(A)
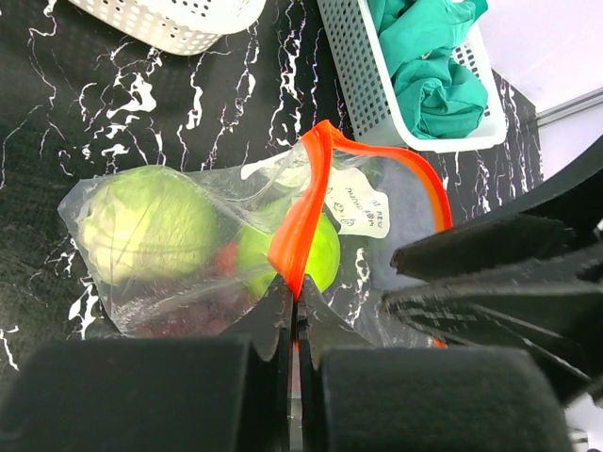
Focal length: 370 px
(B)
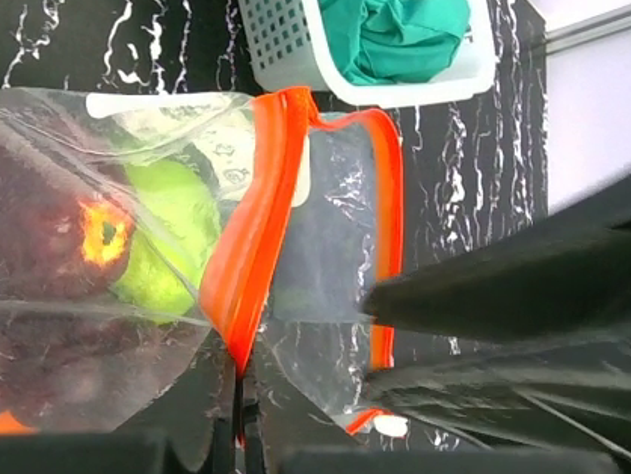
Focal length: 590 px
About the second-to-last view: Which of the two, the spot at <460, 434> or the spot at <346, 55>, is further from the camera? The spot at <346, 55>.
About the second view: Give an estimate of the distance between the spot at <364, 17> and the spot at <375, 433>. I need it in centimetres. 37.5 centimetres.
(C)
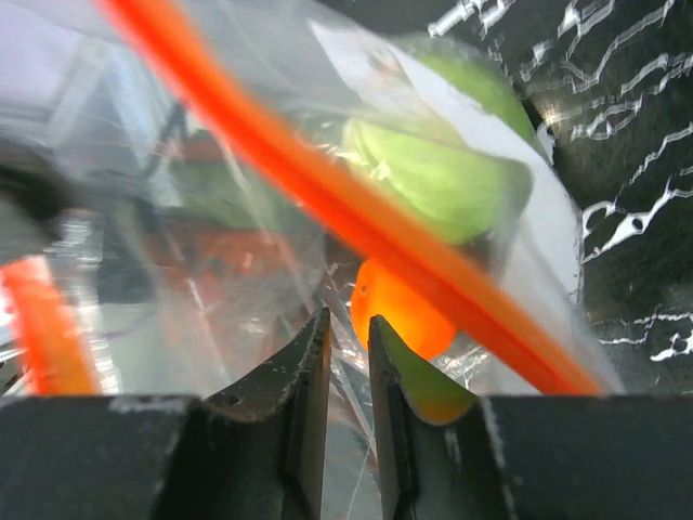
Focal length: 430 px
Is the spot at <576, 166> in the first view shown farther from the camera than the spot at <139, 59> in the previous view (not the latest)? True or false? False.
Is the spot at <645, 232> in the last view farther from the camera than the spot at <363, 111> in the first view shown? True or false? False.
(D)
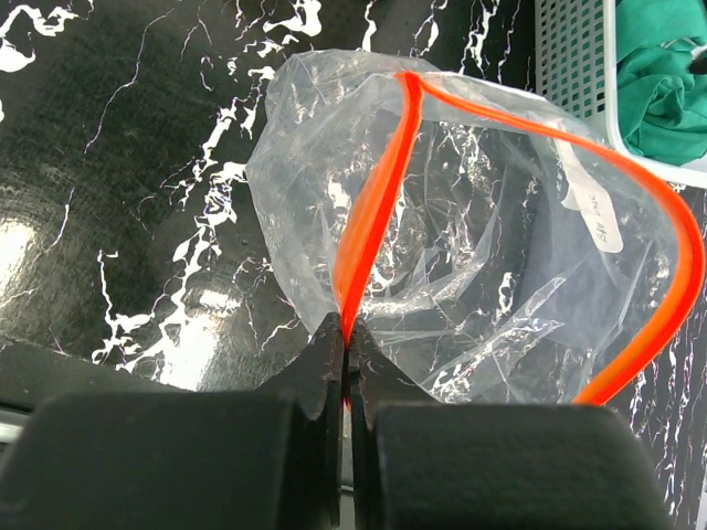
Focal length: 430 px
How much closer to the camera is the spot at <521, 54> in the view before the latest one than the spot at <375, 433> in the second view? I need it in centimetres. 32.6 centimetres.
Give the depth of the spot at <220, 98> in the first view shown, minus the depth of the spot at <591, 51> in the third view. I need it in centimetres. 18.2 centimetres.
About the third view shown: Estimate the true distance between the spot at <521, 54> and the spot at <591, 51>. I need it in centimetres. 3.6 centimetres.
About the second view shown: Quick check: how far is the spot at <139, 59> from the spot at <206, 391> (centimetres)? 37.0 centimetres.
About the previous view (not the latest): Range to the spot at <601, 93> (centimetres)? 22.4 centimetres.
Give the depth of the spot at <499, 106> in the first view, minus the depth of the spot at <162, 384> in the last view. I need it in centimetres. 28.1 centimetres.
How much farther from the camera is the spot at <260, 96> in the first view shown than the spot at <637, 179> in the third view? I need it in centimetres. 21.8 centimetres.
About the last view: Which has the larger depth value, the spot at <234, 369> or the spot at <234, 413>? The spot at <234, 369>.
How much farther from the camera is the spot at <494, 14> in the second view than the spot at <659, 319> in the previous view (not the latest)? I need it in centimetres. 63.9 centimetres.
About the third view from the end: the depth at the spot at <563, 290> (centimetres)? 16.3 centimetres.
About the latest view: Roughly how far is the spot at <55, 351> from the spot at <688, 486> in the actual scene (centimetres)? 86.8 centimetres.
